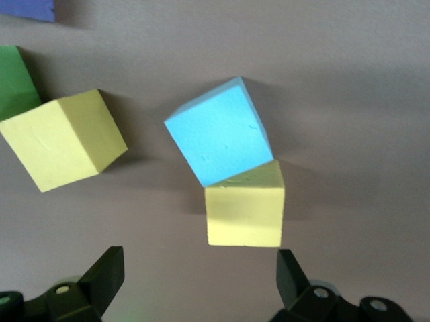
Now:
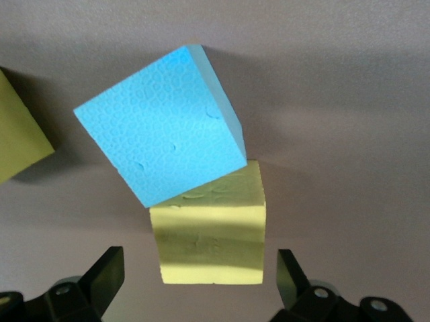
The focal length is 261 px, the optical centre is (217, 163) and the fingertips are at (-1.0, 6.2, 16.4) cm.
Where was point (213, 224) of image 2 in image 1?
[247, 200]
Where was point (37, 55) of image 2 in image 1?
[125, 81]
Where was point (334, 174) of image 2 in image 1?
[336, 170]
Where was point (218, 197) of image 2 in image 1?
[251, 182]
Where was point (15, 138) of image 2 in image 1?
[108, 139]
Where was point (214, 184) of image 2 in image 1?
[247, 174]
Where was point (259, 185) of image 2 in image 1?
[279, 175]
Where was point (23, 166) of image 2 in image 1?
[113, 158]
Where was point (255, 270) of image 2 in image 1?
[275, 236]
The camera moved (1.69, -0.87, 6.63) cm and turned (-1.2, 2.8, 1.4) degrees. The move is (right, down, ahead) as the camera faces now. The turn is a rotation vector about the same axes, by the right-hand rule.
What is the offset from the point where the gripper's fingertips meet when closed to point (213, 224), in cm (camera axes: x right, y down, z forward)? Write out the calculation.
Same point in image 1: (247, 200)
Lens distortion: small
Without the rotation = (247, 200) rotated by (1.2, -2.8, -1.4) degrees = (235, 194)
Shift in y = 194 - 224 = -30 px
Pixels from centre = 194 - 163 = 31 px
Depth = (focal length * move down - pixels from centre * move ahead) / shift = (261 * (-0.87) - 31 * 6.63) / (-30) = (-227.07 - 205.53) / (-30) = -432.6 / (-30) = 14.4 cm
Right of the camera = (x - centre x) * depth / focal length = (213 - 217) * 14.4 / 261 = -0.2 cm
Down from the camera = (y - centre y) * depth / focal length = (224 - 163) * 14.4 / 261 = 3.4 cm
From the fingertips = (right, down, depth) - fingertips = (-0.2, 3.4, 14.4) - (-1.0, 6.2, 16.4) = (0.8, -2.8, -2.0) cm
Between the fingers? no
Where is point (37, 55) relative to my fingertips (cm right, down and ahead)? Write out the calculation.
Same point in image 1: (125, 81)
Lens distortion: small
Without the rotation = (125, 81) rotated by (1.2, -2.8, -1.4) degrees = (108, 76)
Shift in x = 108 - 37 = 71 px
Pixels from centre = 108 - 217 = -109 px
Depth = (focal length * move right - pixels from centre * move ahead) / shift = (261 * 1.69 - (-109) * 6.63) / 71 = (441.09 - (-722.67)) / 71 = 1163.76 / 71 = 16.4 cm
Right of the camera: about -11.5 cm
Down from the camera: about -6.9 cm
From the fingertips = (right, down, depth) - fingertips = (-11.5, -6.9, 16.4) - (-1.0, 6.2, 16.4) = (-10.5, -13.1, 0.0) cm
Between the fingers? no
